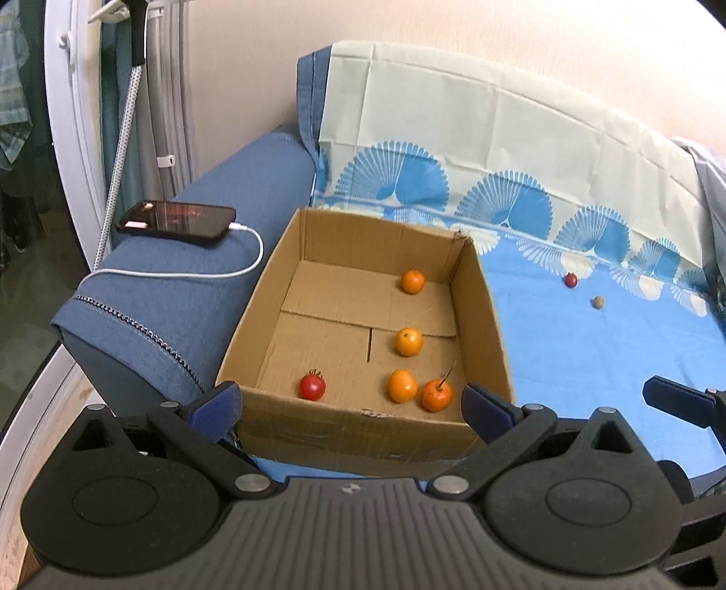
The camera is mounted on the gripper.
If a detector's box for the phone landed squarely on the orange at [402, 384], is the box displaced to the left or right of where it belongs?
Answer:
right
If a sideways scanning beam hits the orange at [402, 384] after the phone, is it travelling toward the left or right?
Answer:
right
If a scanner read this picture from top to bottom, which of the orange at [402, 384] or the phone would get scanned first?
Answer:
the phone
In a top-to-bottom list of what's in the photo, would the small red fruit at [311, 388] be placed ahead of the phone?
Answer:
no
